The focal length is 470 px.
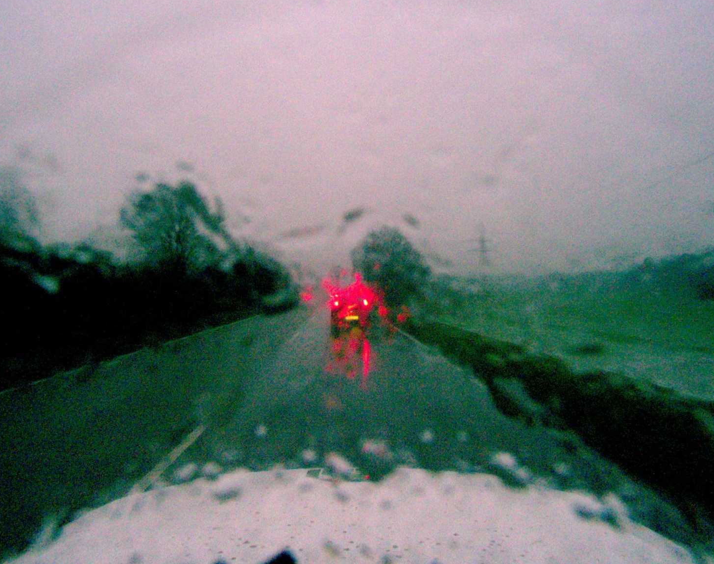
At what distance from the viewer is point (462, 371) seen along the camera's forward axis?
29.7 ft

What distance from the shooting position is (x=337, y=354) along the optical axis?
1810 cm

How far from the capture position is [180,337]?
16.0 m

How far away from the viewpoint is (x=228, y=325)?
75.0 ft

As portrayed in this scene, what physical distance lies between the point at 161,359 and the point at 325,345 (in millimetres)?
8113

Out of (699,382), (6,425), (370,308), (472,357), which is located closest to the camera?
(6,425)

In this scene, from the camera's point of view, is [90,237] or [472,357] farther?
[90,237]

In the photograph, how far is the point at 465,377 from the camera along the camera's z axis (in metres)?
8.64

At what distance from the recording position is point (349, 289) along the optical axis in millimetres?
18526

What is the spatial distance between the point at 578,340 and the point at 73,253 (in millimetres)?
35082

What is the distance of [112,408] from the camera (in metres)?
6.31

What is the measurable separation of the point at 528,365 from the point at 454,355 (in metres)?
1.89

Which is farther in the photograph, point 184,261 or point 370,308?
point 184,261

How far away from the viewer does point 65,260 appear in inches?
806

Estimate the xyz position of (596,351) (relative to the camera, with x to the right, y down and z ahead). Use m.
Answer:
(15.87, 4.57, 32.22)

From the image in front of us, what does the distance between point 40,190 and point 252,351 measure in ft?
34.0

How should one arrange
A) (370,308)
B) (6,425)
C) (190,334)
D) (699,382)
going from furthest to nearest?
(699,382), (370,308), (190,334), (6,425)

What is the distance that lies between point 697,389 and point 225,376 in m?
20.2

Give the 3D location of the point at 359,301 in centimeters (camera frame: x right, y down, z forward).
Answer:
(5, 77, 1835)

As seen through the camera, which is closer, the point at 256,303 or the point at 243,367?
the point at 243,367

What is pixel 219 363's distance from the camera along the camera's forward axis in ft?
33.3

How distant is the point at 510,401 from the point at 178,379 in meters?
5.49

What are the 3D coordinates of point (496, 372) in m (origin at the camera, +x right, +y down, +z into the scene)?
(2.39, 1.56, 8.32)
